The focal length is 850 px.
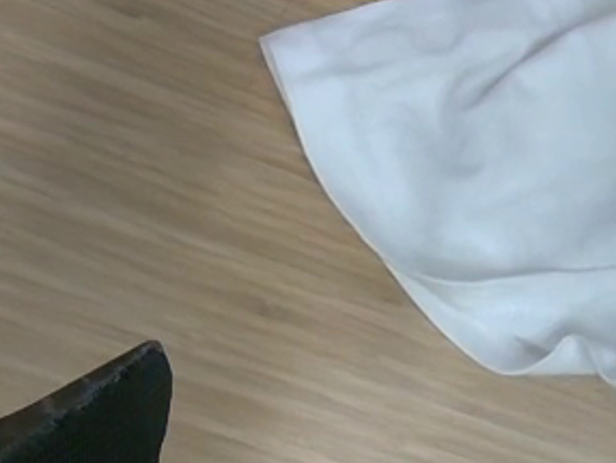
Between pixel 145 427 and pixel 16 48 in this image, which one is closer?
pixel 145 427

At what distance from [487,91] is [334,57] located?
64mm

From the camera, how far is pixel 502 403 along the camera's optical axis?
34.5cm

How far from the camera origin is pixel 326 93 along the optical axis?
33.8 cm

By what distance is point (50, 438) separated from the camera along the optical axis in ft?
0.36

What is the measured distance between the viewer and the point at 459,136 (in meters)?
0.34

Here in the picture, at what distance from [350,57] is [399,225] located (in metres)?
0.07

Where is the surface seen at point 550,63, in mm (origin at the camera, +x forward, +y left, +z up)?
(335, -98, 68)

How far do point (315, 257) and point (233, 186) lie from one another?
4.3cm

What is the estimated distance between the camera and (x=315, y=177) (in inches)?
13.55

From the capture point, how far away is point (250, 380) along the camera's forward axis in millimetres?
344

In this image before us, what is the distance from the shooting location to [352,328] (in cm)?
34.4

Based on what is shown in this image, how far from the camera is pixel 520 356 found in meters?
0.34

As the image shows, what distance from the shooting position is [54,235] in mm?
343

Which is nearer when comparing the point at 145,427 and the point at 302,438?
the point at 145,427

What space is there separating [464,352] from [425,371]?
18mm

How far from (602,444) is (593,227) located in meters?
0.09

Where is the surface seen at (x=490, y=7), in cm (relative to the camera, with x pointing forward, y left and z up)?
(34.5, -7.5, 9.3)

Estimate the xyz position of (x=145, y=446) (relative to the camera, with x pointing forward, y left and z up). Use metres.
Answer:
(0.143, 0.026, -0.035)

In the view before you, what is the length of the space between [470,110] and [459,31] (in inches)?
1.30

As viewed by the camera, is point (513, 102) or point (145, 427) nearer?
point (145, 427)
